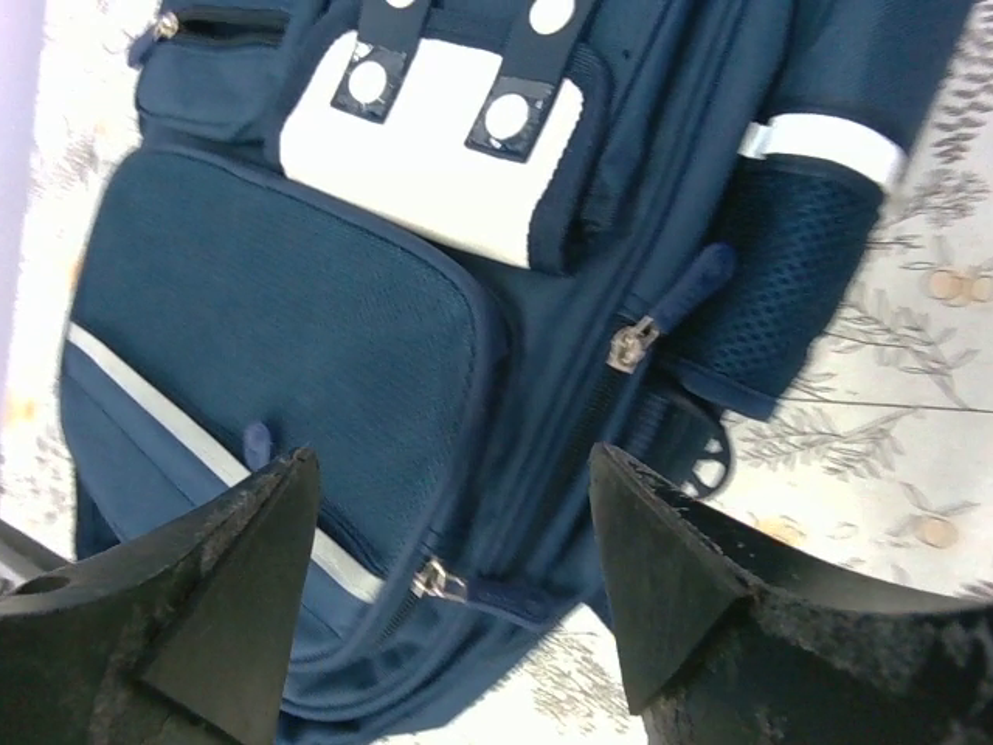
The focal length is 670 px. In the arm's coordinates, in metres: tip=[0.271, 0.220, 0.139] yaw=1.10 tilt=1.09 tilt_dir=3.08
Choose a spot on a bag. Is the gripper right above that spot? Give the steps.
Bag: pixel (419, 280)
Spot straight below the gripper: (669, 448)
Error right in the picture ~ -0.040 m
Error up in the picture ~ 0.052 m
Picture right, in the arm's axes = (cos(yaw), sin(yaw)) = (cos(1.10), sin(1.10)) = (0.454, 0.891)
Picture up, in the arm's axes = (-sin(yaw), cos(yaw)) = (-0.891, 0.454)
Move = error right * picture right + error up * picture up = -0.040 * (0.454, 0.891) + 0.052 * (-0.891, 0.454) = (-0.064, -0.012) m
Goal = tip + move = (0.271, 0.220) + (-0.064, -0.012) = (0.207, 0.208) m
Distance to move = sqrt((-0.064)**2 + (-0.012)**2) = 0.065 m
Lined up (within 0.02 m)? 0.065 >= 0.02, so no
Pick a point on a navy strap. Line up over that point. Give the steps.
Navy strap: pixel (379, 31)
Spot straight below the gripper: (669, 448)
Error right in the picture ~ -0.062 m
Error up in the picture ~ 0.144 m
Picture right, in the arm's axes = (cos(yaw), sin(yaw)) = (cos(1.10), sin(1.10)) = (0.454, 0.891)
Picture up, in the arm's axes = (-sin(yaw), cos(yaw)) = (-0.891, 0.454)
Move = error right * picture right + error up * picture up = -0.062 * (0.454, 0.891) + 0.144 * (-0.891, 0.454) = (-0.156, 0.010) m
Goal = tip + move = (0.271, 0.220) + (-0.156, 0.010) = (0.115, 0.230) m
Distance to move = sqrt((-0.156)**2 + 0.010**2) = 0.156 m
Lined up already (within 0.02 m)? 0.156 >= 0.02, so no
